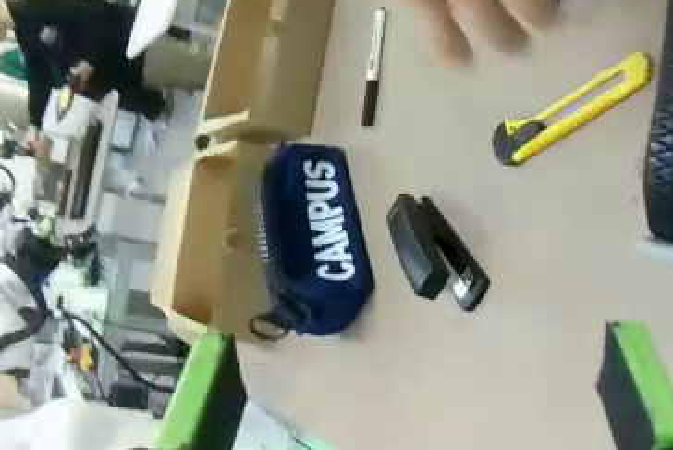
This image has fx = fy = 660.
Counting items across the picture from one side, which side, left or right, should you count from for the black stapler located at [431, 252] to be counted before the navy pouch?
Answer: Right
To close the gap between the black stapler and the navy pouch by moving only the black stapler, which way should the arm slide it in the image, right or left?
Answer: Left
If your backpack had only a little room left, which would be harder to squeeze in: the navy pouch or the black stapler?
Answer: The navy pouch
If you rescaled a life-size picture of the navy pouch to the real size of the black stapler, would it get smaller?
Answer: Yes
